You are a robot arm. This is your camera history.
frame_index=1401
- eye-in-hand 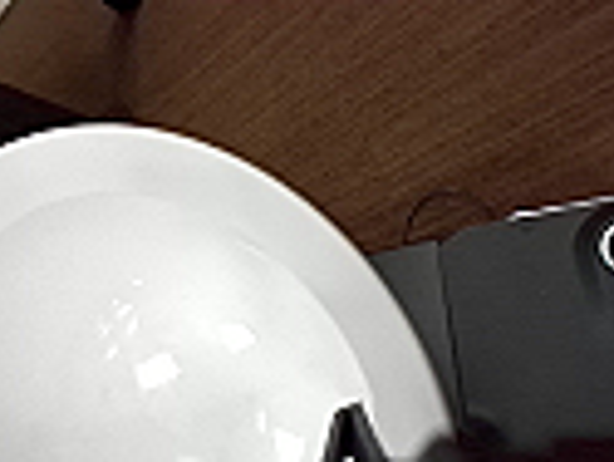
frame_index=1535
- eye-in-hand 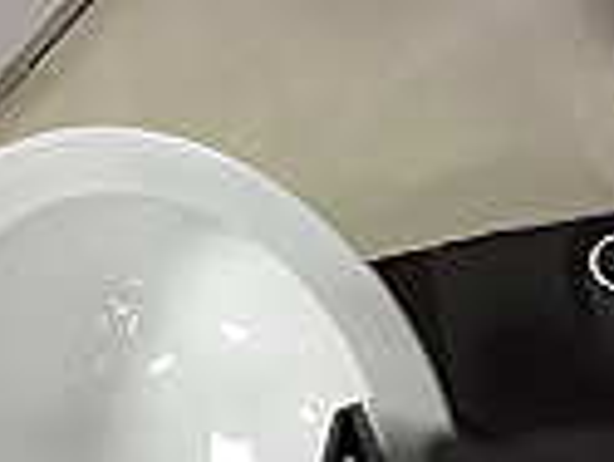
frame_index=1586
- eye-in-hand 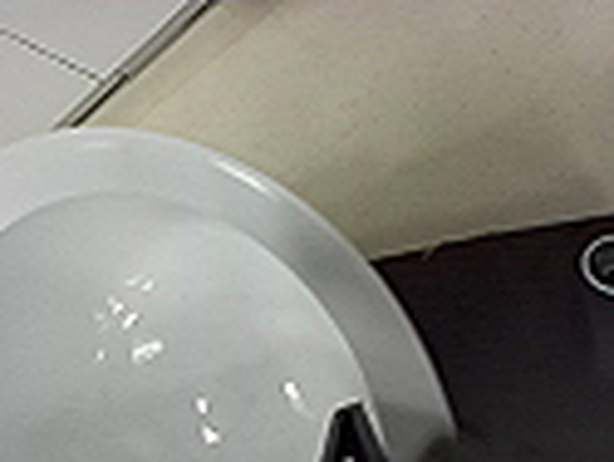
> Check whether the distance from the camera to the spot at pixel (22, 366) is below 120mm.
no
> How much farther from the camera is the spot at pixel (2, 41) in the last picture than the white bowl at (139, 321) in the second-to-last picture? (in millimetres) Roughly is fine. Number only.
829
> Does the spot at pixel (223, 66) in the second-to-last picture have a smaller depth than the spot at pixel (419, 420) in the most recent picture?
no
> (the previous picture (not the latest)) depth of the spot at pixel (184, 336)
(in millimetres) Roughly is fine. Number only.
191
